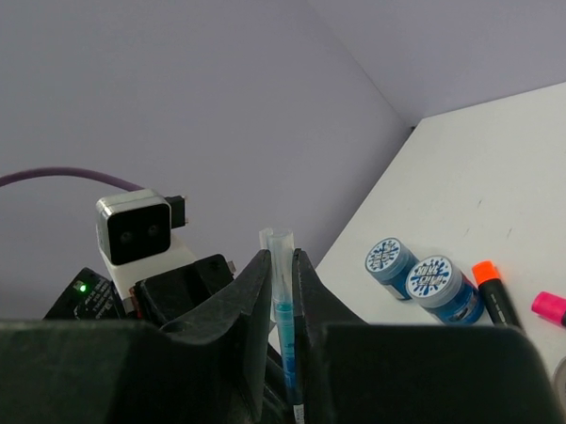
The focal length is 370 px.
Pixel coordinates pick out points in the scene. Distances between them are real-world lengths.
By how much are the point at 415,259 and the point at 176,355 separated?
51.9 cm

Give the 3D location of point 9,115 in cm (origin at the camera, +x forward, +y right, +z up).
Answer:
(60.3, -43.7, 15.5)

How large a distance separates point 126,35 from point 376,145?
0.58 m

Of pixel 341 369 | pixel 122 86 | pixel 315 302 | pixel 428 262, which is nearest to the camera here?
pixel 341 369

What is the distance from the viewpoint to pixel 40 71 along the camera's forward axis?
61.9 centimetres

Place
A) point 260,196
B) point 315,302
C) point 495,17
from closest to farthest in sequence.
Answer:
1. point 315,302
2. point 495,17
3. point 260,196

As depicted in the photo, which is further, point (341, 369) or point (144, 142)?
point (144, 142)

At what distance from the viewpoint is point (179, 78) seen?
0.71 m

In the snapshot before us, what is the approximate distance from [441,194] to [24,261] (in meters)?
0.70

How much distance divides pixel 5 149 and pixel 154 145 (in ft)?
0.75

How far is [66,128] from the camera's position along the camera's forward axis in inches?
25.03

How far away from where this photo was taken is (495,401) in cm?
2.9

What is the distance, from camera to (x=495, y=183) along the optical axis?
55.1 centimetres

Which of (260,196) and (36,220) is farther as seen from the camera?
(260,196)

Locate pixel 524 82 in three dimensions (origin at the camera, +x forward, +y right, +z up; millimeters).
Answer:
(639, 431, 232)

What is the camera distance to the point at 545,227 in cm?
43.8

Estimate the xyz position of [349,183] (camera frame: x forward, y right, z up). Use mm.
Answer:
(871, 158, 67)

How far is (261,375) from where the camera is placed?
11.8cm

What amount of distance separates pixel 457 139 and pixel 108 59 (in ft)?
2.18

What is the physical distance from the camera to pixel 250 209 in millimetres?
775

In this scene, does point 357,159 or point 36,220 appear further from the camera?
point 357,159

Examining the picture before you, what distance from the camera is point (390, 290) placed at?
0.53 metres

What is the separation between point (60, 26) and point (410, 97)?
2.323ft
